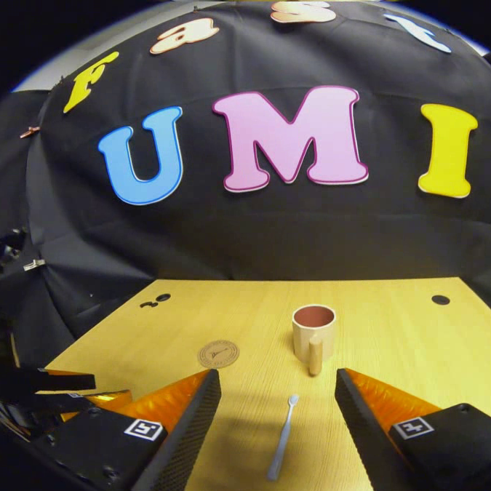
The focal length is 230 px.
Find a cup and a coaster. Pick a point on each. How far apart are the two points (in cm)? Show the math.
Cup: pixel (312, 332), depth ≈ 35.6 cm
Coaster: pixel (219, 353), depth ≈ 44.2 cm
Gap across the image ≈ 19.3 cm
Depth gap = 44.2 − 35.6 = 8.6 cm
Total distance = √(gap across the image² + depth gap²) = √(19.3² + 8.6²) = 21.1 cm
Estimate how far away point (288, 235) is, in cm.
61.4
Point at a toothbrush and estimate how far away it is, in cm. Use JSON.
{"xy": [284, 436], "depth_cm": 24.7}
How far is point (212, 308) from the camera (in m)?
0.625
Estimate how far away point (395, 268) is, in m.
0.619
